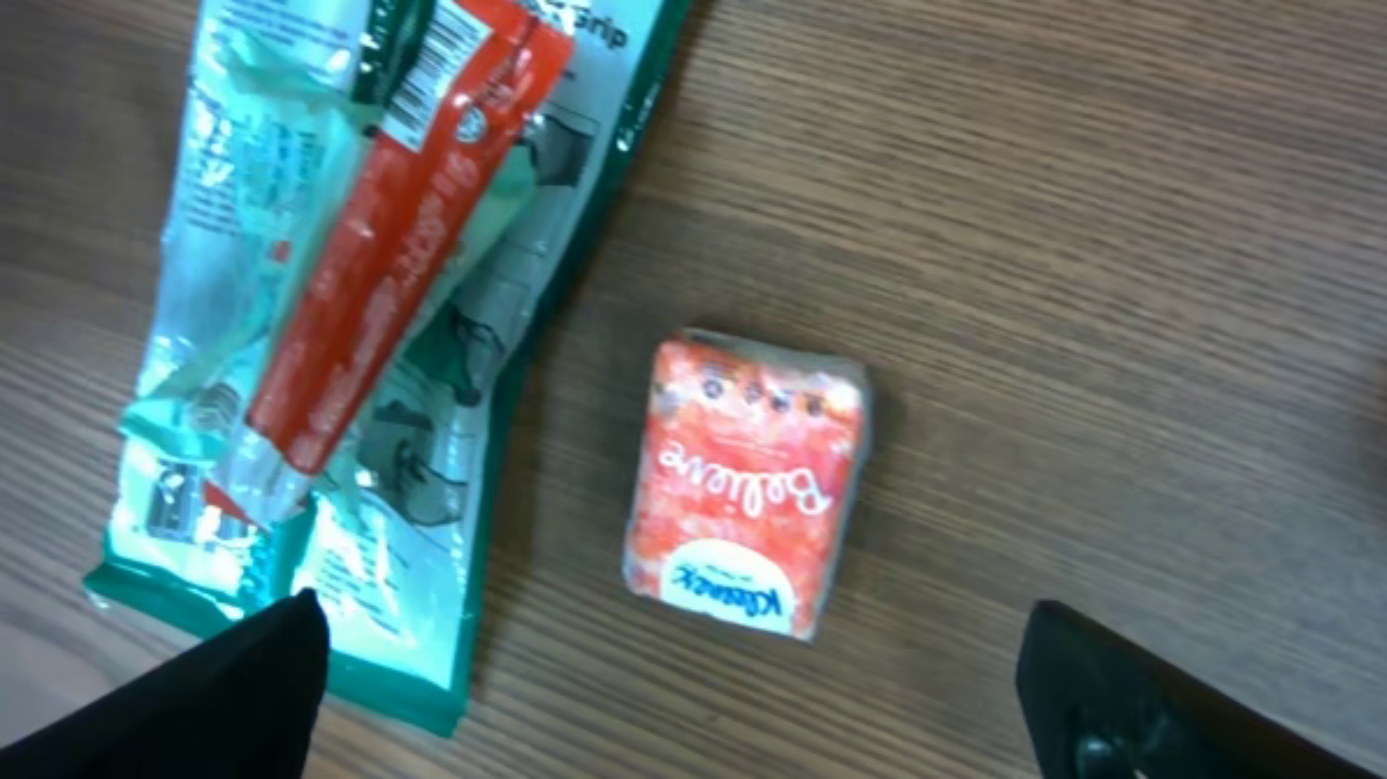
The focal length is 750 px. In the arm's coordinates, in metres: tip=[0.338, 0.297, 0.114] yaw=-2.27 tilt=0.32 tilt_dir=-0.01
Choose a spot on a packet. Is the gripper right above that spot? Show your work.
Packet: at (759, 406)
Where the gripper would land: (752, 431)
Gap right in the image ≈ 0.001 m
Gap up in the image ≈ 0.006 m
Image right, in the arm's axes = (cos(yaw), sin(yaw)) = (cos(-2.27), sin(-2.27)) = (-0.644, -0.765)
Image up, in the arm's axes = (-sin(yaw), cos(yaw)) = (0.765, -0.644)
Move = gap right * image right + gap up * image up = 0.001 * (-0.644, -0.765) + 0.006 * (0.765, -0.644) = (0.004, -0.005) m
Goal = tip + move = (0.338, 0.297) + (0.004, -0.005) = (0.342, 0.292) m
Distance to move = sqrt(0.004^2 + (-0.005)^2) = 0.006 m
Lined up (within 0.02 m)? 0.006 < 0.02, so yes
